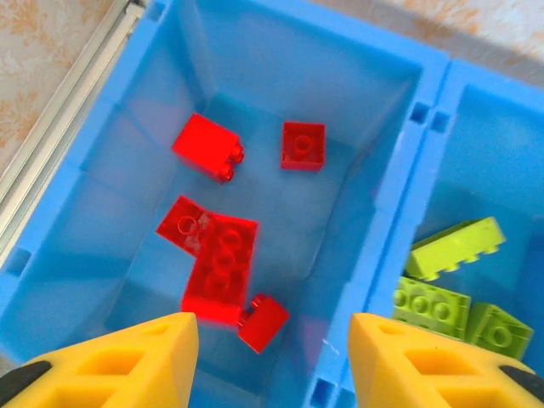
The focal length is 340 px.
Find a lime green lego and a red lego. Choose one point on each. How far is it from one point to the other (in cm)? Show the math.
Lime green lego: pixel (460, 244), depth ~ 22.8 cm
Red lego: pixel (205, 144), depth ~ 23.6 cm
Gap across the image ~ 18.9 cm
Depth gap = 23.6 - 22.8 = 0.8 cm
Distance = sqrt(gap across the image**2 + depth gap**2) = sqrt(18.9**2 + 0.8**2) = 18.9 cm
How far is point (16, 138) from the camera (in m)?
0.308
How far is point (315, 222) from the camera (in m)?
0.258
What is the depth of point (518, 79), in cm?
28.1
